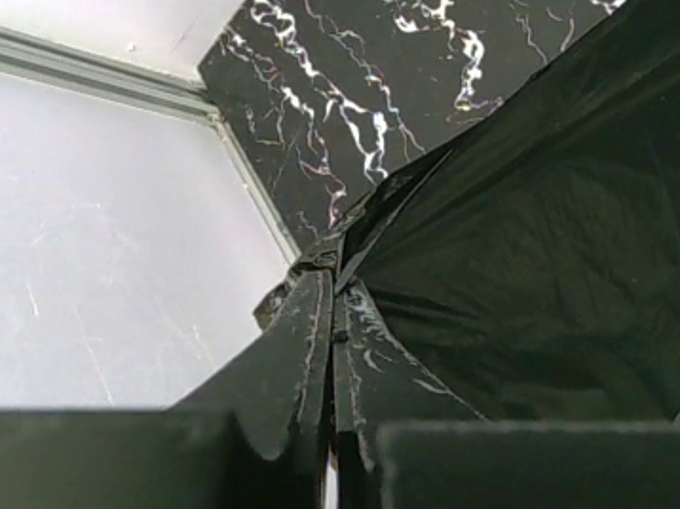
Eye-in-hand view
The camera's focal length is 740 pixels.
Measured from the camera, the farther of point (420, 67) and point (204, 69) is point (204, 69).
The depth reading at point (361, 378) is 9.1 cm.
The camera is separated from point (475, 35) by 59.1 cm.
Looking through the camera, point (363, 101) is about 66.3 cm away.
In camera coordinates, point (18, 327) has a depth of 49.8 cm.
